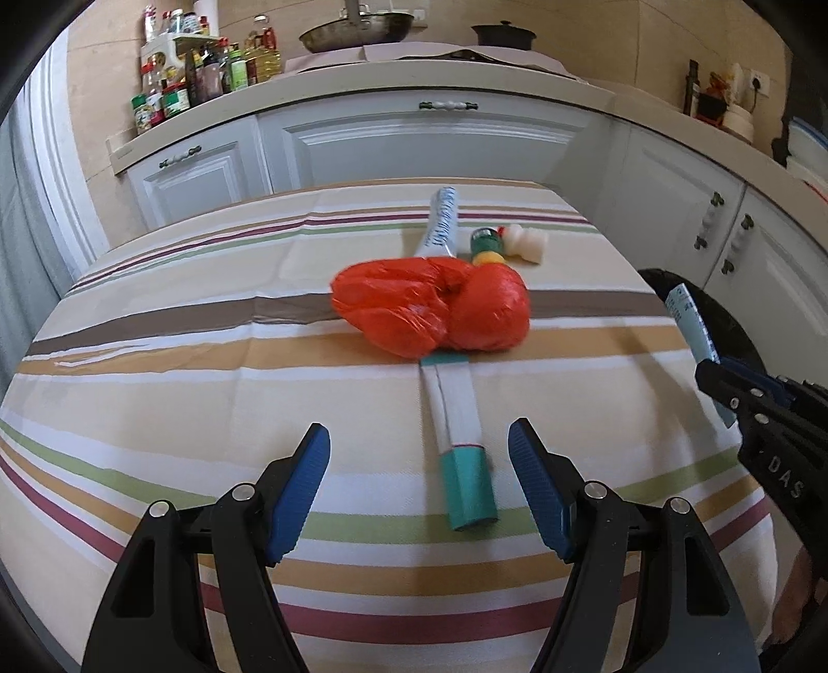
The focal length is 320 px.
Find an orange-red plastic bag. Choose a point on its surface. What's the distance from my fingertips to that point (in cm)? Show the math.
Where the fingertips would meet: pixel (417, 430), depth ≈ 13.1 cm
Orange-red plastic bag: pixel (412, 307), depth ≈ 14.6 cm
Ahead = object depth − fingertip depth = 14.6 − 13.1 = 1.5 cm
Right of the fingertips ≈ -0.2 cm
Down from the fingertips ≈ -5.3 cm
Distance = √(ahead² + right² + down²) = √(1.5² + (-0.2)² + (-5.3)²) = 5.5 cm
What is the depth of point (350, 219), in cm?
28.4
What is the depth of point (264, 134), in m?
0.494
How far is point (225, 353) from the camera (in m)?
0.167
